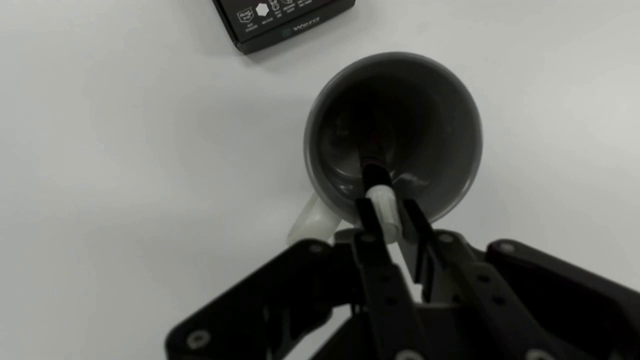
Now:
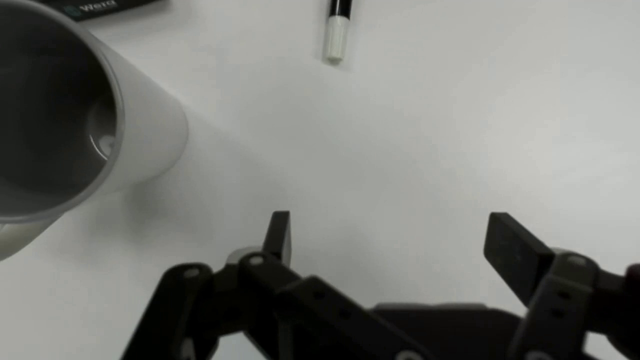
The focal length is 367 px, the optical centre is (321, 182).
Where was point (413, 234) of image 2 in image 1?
[593, 191]
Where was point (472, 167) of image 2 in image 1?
out of view
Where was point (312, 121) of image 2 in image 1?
[491, 99]
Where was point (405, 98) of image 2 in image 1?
[577, 64]
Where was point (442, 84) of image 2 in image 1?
[611, 45]
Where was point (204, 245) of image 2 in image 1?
hidden
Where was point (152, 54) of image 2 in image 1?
[347, 60]
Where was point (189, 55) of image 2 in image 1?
hidden
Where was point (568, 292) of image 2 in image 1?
on the gripper
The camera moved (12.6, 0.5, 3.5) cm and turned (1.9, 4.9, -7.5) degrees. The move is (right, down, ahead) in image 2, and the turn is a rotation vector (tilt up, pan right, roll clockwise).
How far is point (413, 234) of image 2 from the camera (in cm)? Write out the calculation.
Same point in image 1: (593, 191)
Lens distortion: small
Without the rotation = (593, 191) rotated by (-1.9, -4.9, 7.5) degrees = (544, 234)
Parallax in x = 544 - 413 = 131 px
Pixels from centre = 544 - 321 = 223 px
Depth = (focal length * move right - pixels from centre * move ahead) / parallax = (367 * 12.6 - 223 * 3.5) / 131 = (4624.2 - 780.5) / 131 = 3843.7 / 131 = 29.3 cm
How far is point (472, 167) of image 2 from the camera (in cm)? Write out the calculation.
Same point in image 1: out of view, so can't triangulate
Depth by eye ≈ 29.3 cm
